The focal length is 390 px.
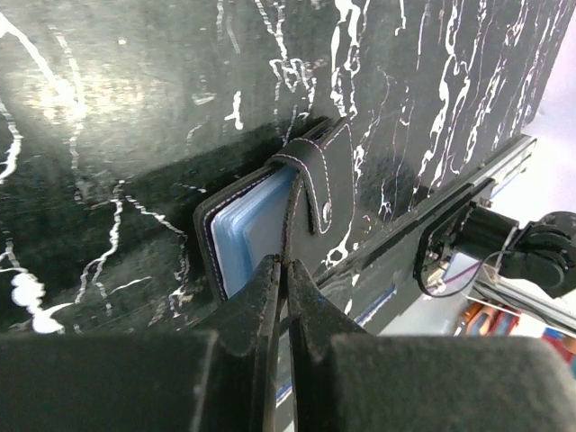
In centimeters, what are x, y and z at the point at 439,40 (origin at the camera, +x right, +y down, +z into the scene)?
(10.8, -12.4, 27.5)

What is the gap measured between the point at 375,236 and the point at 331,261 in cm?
6.3

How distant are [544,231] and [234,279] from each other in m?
0.376

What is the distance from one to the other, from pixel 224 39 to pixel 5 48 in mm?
71

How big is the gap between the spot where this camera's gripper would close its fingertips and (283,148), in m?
0.058

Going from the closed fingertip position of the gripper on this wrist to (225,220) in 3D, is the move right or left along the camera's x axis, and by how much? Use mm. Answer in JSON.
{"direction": "left", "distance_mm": 23}

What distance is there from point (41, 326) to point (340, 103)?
0.174 meters

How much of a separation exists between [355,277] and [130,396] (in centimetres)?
31.6

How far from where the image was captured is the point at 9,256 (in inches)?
4.72

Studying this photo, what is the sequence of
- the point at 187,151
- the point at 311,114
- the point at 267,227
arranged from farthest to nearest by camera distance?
the point at 311,114 → the point at 267,227 → the point at 187,151

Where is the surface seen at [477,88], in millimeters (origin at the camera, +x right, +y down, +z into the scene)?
(180, -121, 367)

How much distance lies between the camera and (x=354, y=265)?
323 millimetres

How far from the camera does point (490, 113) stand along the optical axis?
429 mm

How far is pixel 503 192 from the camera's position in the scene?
0.619 meters

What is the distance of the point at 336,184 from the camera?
211 mm

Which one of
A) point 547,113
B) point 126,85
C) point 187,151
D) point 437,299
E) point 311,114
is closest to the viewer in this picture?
point 126,85

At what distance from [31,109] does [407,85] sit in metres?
0.226

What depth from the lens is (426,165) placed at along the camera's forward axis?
0.345m

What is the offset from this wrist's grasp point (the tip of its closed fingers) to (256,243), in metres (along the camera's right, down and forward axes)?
(-0.012, -0.007, 0.024)

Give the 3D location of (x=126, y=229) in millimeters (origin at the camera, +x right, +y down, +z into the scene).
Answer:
(-61, 5, 147)

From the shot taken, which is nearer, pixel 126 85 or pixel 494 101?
pixel 126 85

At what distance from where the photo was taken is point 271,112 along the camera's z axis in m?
0.180

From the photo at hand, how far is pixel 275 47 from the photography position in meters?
0.166

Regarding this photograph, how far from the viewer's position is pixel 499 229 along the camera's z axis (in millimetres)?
443

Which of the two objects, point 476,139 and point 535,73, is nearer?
point 476,139

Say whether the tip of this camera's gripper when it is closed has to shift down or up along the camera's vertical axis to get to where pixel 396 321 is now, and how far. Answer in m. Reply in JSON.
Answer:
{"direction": "down", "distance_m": 0.108}

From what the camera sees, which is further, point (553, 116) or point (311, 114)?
point (553, 116)
